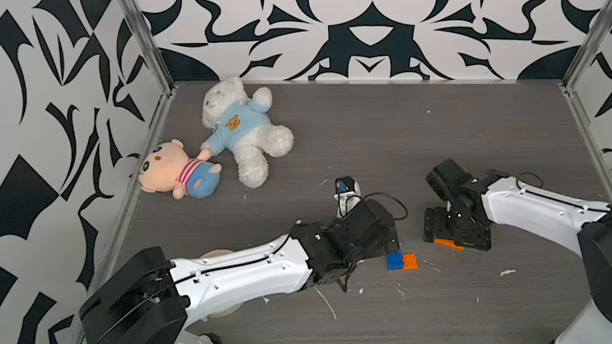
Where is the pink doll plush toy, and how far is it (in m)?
(199, 177), 0.937 m
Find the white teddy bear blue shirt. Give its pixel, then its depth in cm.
(250, 136), 101.6 cm
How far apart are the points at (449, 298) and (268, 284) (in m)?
0.47
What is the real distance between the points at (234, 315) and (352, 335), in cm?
23.2
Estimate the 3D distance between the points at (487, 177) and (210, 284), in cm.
44.4
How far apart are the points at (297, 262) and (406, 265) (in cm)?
40.3
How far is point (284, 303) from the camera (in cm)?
84.7
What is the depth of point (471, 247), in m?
0.83
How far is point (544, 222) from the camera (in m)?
0.56
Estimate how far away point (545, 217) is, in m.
0.56
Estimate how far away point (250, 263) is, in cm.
50.9
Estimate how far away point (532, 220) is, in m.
0.58
